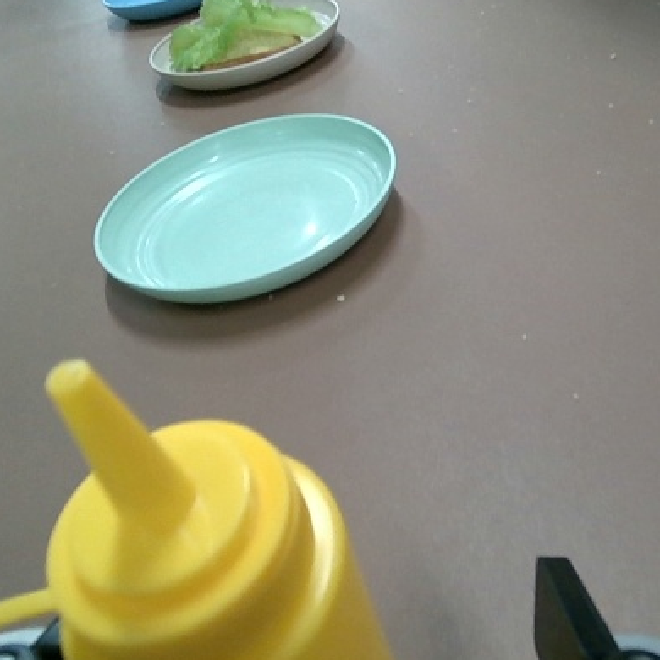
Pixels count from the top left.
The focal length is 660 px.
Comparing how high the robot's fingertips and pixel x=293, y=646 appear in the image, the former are higher.
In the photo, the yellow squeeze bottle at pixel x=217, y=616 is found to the left of the gripper.
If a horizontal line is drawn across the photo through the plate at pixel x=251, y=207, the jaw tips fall below it.
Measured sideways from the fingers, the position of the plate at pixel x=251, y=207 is 8.3 cm left.
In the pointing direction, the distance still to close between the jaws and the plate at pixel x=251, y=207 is 29.5 cm.
